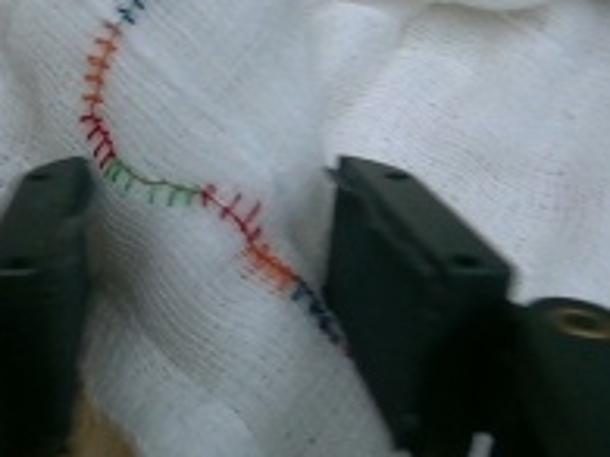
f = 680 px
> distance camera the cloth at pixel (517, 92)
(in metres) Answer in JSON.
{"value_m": 0.151}
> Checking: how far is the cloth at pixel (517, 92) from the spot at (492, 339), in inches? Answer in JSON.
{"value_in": 3.3}
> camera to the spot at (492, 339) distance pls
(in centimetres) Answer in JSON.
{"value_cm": 8.2}
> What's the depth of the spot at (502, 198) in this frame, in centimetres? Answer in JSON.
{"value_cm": 14.0}
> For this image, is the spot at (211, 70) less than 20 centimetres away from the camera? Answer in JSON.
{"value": true}
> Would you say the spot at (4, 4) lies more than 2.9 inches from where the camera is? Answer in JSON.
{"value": true}
